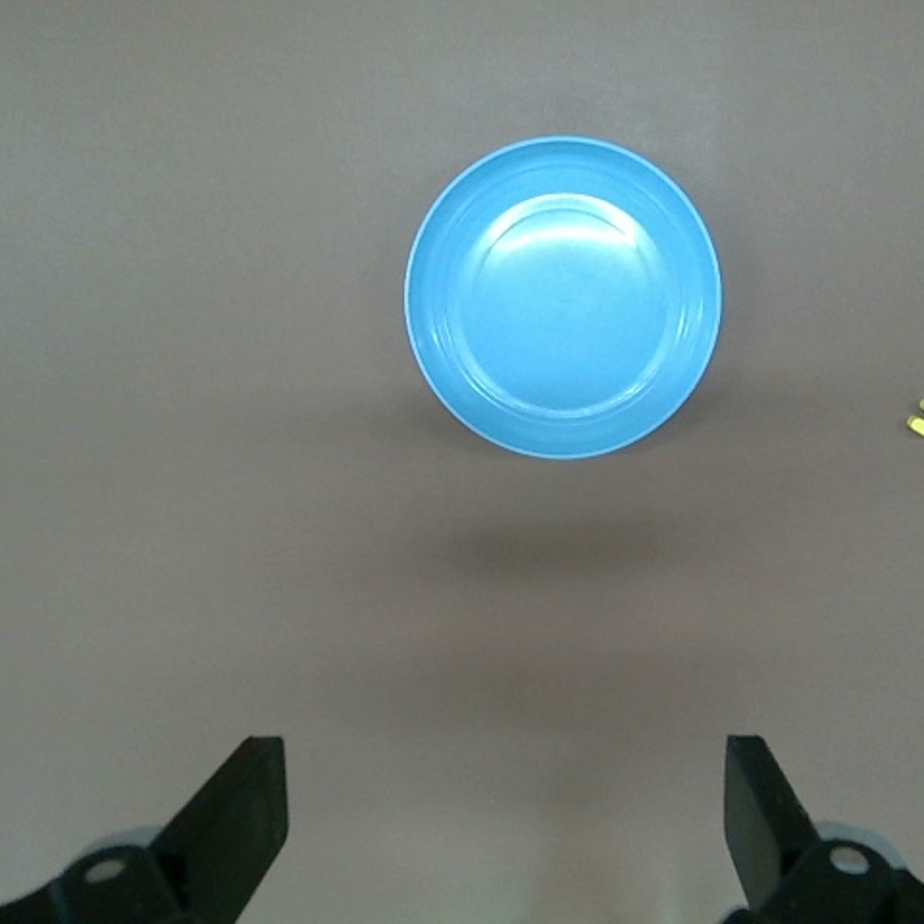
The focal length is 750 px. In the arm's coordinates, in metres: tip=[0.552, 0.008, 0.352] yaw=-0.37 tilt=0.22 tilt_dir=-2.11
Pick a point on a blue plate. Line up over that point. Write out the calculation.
Blue plate: at (564, 297)
Going straight down, the gripper lands at: (557, 404)
Gap right in the image ≈ 0.006 m
Gap up in the image ≈ 0.069 m
Image right, in the arm's axes = (cos(yaw), sin(yaw)) = (cos(-0.37), sin(-0.37)) = (0.932, -0.362)
Image up, in the arm's axes = (-sin(yaw), cos(yaw)) = (0.362, 0.932)
Move = gap right × image right + gap up × image up = 0.006 × (0.932, -0.362) + 0.069 × (0.362, 0.932) = (0.031, 0.062) m
Goal = tip + move = (0.552, 0.008) + (0.031, 0.062) = (0.583, 0.070) m
Distance to move = √(0.031² + 0.062²) = 0.069 m
Lined up already (within 0.02 m)? 0.069 ≥ 0.02, so no
